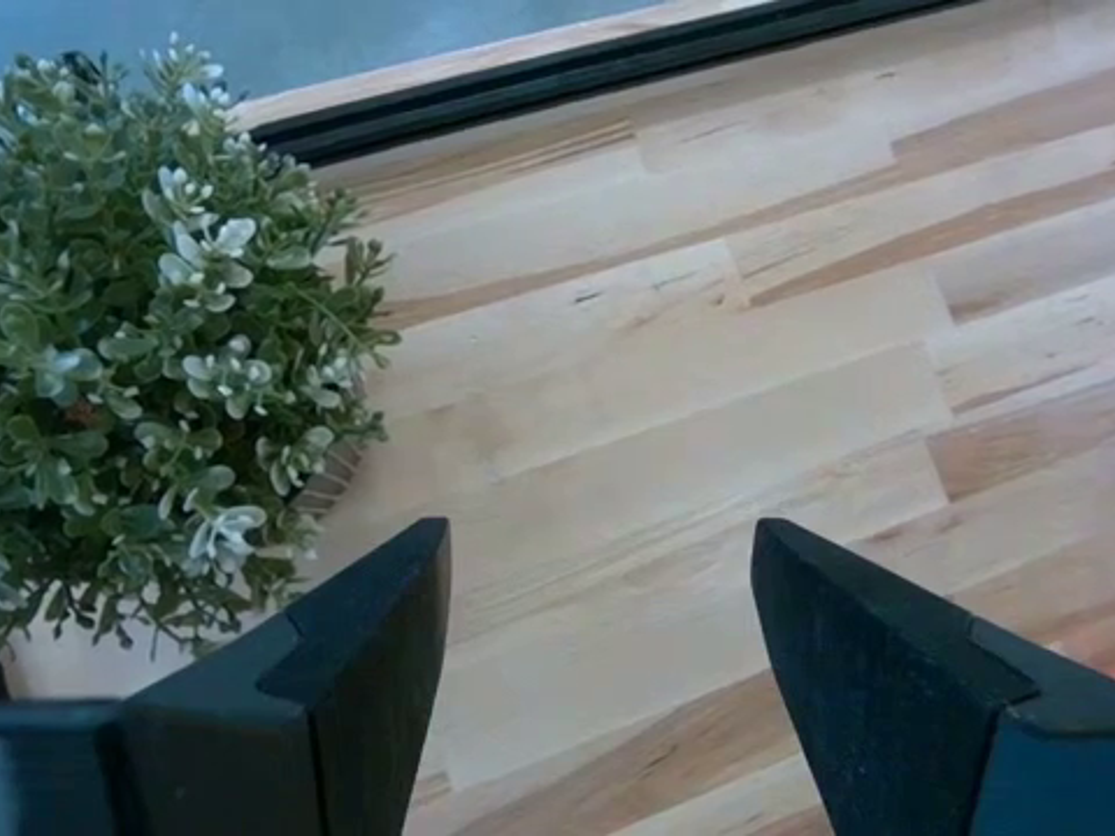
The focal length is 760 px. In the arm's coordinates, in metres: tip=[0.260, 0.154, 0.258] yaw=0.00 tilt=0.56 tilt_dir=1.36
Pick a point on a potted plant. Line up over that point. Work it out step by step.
Potted plant: at (52, 349)
Going straight down, the gripper lands at: (493, 568)
Gap right in the image ≈ -0.108 m
Gap up in the image ≈ 0.043 m
Image right, in the arm's axes = (cos(yaw), sin(yaw)) = (cos(0.00), sin(0.00)) = (1.000, 0.000)
Image up, in the arm's axes = (-sin(yaw), cos(yaw)) = (0.000, 1.000)
Move = gap right * image right + gap up * image up = -0.108 * (1.000, 0.000) + 0.043 * (0.000, 1.000) = (-0.108, 0.043) m
New position = tip + move = (0.260, 0.154) + (-0.108, 0.043) = (0.152, 0.197) m
Length of the move = sqrt((-0.108)^2 + 0.043^2) = 0.116 m
Lined up before the move (within 0.02 m)? 0.116 >= 0.02, so no
